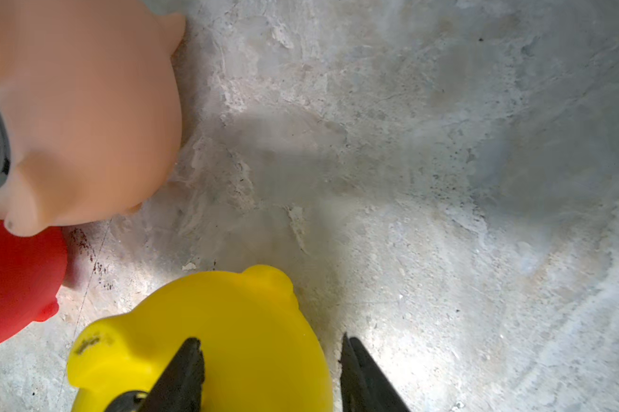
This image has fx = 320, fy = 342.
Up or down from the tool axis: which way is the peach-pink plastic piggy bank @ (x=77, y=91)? up
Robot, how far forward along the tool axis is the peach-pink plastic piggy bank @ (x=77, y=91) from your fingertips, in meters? 0.052
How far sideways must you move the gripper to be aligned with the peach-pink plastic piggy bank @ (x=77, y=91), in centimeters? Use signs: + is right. -6.9
